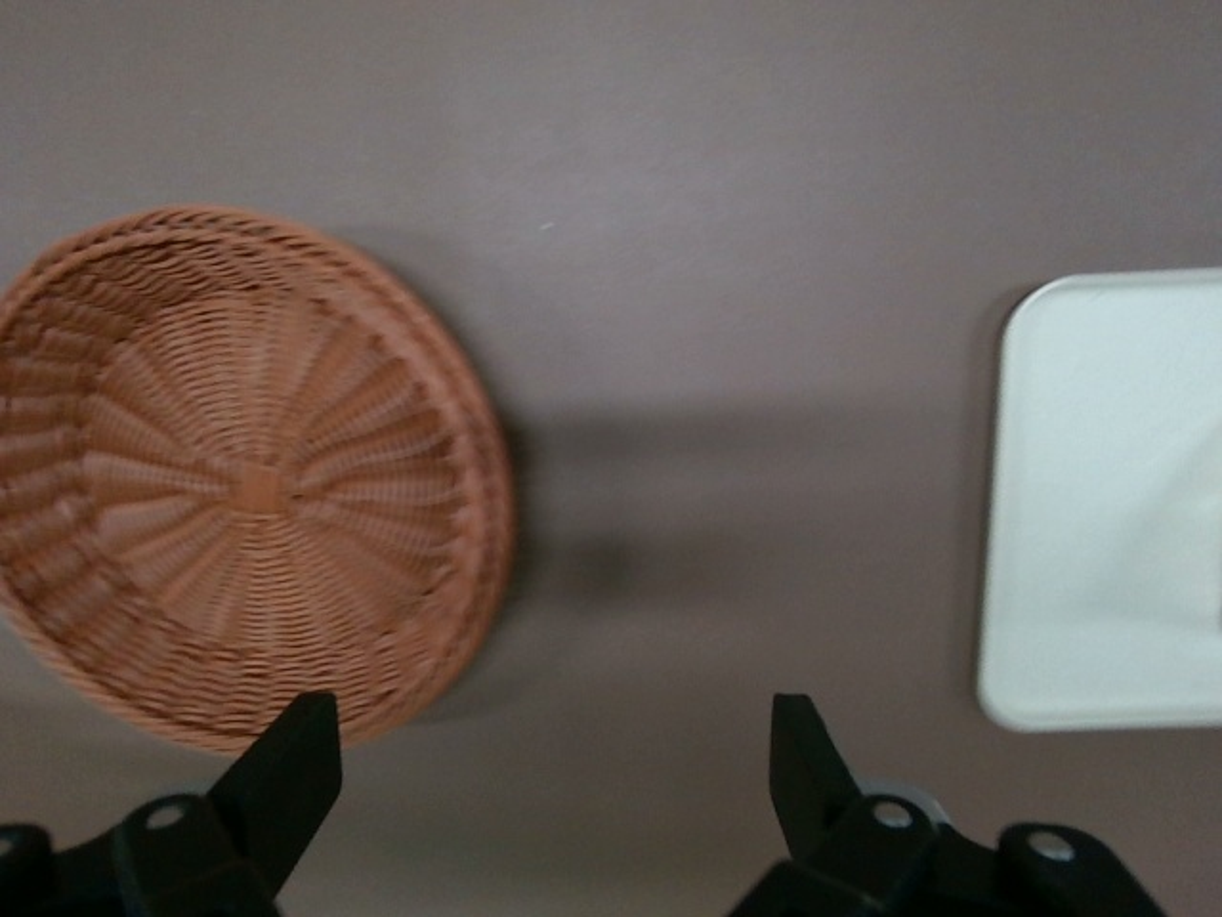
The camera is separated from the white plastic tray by 0.435 meters.
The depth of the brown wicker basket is 0.421 meters.
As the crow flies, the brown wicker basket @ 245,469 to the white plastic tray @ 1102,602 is 0.506 meters.
